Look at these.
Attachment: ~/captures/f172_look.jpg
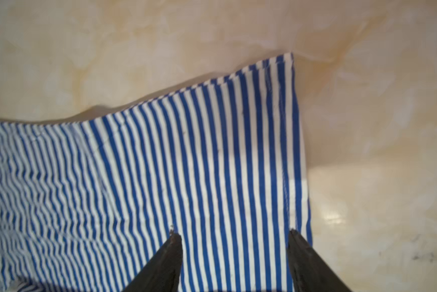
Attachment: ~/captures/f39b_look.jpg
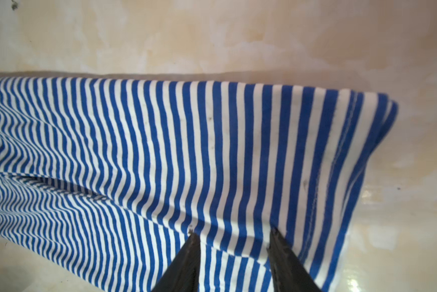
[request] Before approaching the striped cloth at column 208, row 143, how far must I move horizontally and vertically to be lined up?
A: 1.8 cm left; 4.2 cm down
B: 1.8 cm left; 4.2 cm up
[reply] B
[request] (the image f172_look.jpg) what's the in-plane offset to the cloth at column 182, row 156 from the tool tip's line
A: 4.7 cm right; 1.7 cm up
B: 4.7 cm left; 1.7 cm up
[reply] B
